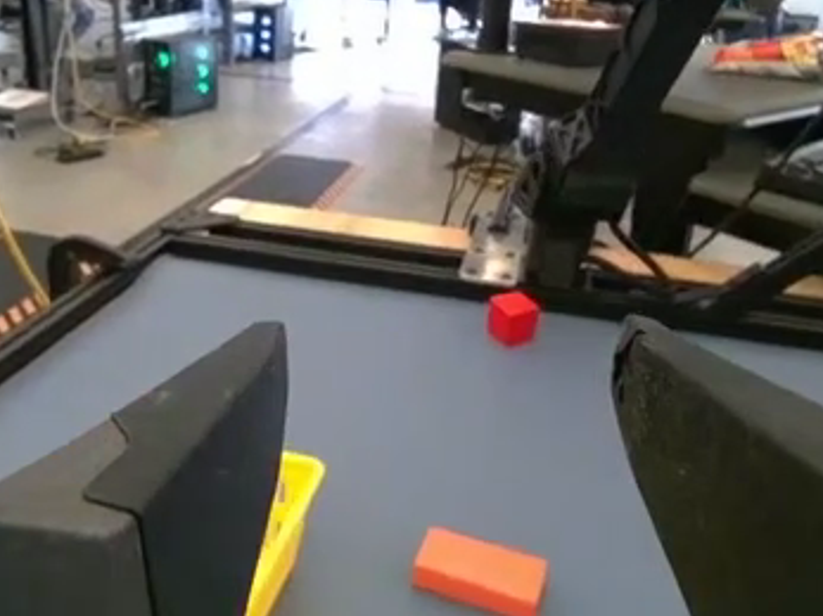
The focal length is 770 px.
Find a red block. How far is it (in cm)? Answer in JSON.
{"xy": [515, 311], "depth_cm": 61.3}
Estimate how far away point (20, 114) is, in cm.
454.1
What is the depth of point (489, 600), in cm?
37.1
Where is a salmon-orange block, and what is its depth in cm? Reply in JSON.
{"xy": [477, 572], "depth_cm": 37.7}
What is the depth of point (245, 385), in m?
0.087
